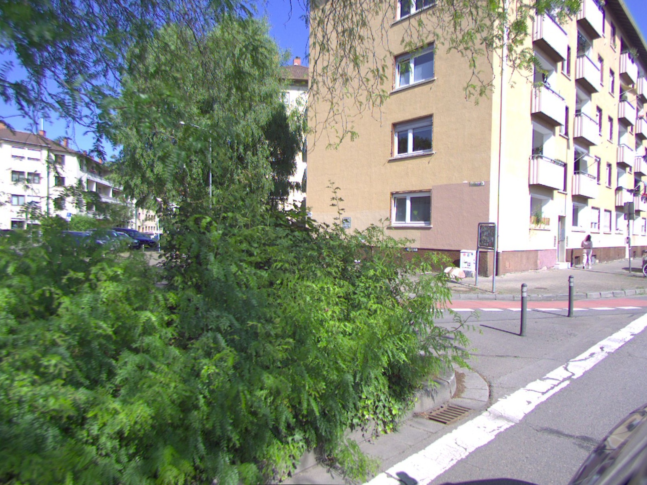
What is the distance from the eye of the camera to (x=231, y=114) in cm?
216

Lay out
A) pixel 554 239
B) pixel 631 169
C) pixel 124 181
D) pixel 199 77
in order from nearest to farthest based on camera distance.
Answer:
pixel 199 77, pixel 554 239, pixel 124 181, pixel 631 169

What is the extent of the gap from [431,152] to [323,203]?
6.16 m

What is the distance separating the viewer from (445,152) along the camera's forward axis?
15459 millimetres

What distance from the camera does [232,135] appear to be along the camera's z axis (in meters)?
2.26

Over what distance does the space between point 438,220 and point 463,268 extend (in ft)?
6.83

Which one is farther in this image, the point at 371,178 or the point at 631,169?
the point at 631,169

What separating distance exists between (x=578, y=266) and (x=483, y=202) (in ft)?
31.9

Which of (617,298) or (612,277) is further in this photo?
(612,277)

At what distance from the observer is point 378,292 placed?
1113 cm

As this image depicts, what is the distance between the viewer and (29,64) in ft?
4.92

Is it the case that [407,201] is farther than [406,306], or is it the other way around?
[407,201]

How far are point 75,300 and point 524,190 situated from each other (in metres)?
16.3

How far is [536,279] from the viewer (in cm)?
1410

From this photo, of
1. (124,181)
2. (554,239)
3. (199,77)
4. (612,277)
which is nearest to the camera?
(199,77)

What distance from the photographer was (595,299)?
443 inches

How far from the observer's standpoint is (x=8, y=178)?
1875 inches

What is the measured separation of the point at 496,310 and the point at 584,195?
16.3 m

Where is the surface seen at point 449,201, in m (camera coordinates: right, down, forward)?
(4.69, -1.49, 15.33)

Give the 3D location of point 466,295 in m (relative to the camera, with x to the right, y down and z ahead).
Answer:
(3.74, 1.33, 10.84)

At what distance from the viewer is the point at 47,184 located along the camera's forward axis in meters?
52.1

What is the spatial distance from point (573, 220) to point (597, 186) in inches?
120

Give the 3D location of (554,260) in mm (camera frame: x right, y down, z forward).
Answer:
(10373, 800, 18869)
